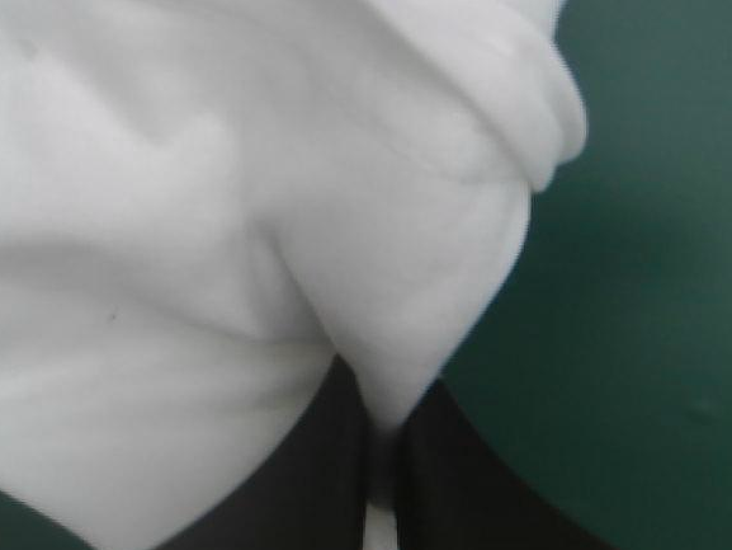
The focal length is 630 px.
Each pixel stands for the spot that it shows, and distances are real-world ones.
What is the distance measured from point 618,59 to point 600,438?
0.283 feet

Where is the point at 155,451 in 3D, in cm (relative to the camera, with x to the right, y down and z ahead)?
(-4.6, 3.8, 14.0)

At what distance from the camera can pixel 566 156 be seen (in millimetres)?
128

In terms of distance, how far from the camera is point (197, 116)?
0.408 feet

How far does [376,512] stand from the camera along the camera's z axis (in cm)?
11.5

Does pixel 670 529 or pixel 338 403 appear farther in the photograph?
pixel 670 529

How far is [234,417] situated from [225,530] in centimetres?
7.1

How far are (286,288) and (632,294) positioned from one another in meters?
0.075

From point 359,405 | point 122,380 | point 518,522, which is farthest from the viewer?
point 122,380

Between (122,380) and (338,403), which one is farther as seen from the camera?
(122,380)

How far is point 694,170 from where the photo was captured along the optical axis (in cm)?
12.5

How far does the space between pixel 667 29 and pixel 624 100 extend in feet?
0.048

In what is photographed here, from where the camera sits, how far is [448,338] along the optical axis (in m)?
0.111

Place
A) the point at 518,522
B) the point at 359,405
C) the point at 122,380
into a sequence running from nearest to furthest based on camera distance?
the point at 518,522, the point at 359,405, the point at 122,380

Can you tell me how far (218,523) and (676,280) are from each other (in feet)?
0.354

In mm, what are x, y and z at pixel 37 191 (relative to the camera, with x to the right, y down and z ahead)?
(-66, -17, 127)

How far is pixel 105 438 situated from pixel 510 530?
0.337 ft

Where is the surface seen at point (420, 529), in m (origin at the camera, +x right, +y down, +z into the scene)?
(0.006, 0.027, 0.068)

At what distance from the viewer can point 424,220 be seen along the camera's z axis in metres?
0.108

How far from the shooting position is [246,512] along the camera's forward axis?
0.071 meters

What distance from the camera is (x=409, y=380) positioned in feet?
0.344

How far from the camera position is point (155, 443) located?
14.0 centimetres
